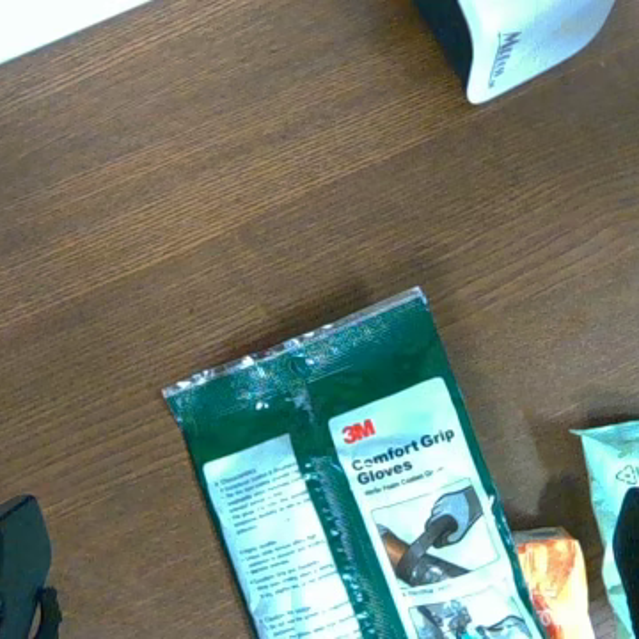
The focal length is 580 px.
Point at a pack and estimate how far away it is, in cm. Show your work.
Location: (355, 508)
Opposite edges: (227, 554), (484, 460)
Span in pixels = √((484 - 227)² + (554 - 460)²) = 274 px
Real span ≈ 13.3 cm
Distance from the camera = focal length · real span / span in pixels = 580 · 13.3 / 274 = 28.2 cm
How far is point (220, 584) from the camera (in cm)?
29.2
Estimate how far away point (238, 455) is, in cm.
28.5
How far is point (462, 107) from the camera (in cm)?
32.9
